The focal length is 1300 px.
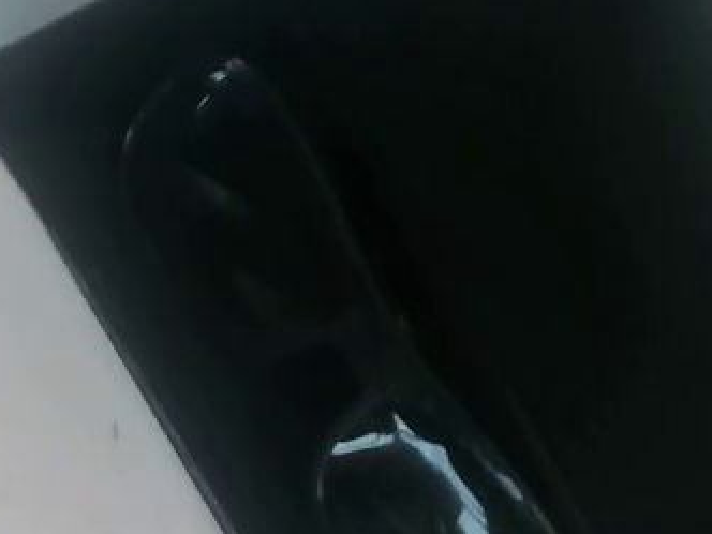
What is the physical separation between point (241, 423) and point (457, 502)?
0.151ft

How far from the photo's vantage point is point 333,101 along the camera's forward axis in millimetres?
255

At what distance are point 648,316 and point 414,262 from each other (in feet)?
0.15

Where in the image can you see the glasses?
[333, 387]

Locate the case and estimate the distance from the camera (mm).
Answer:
[590,183], 251 mm

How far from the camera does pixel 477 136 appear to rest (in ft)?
0.83

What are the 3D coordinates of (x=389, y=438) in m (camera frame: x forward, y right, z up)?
(0.255, 0.007, -0.034)

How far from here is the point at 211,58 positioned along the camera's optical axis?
0.832ft

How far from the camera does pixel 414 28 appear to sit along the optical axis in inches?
9.97

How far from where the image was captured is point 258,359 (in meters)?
0.25

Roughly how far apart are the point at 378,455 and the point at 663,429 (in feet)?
0.18

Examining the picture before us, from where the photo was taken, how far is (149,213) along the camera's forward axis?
25.1 cm

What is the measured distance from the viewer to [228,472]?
251 millimetres

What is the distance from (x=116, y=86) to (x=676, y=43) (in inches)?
4.12

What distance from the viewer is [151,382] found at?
25.0 centimetres

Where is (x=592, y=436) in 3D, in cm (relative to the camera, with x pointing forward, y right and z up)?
(25.6, 4.7, -3.4)
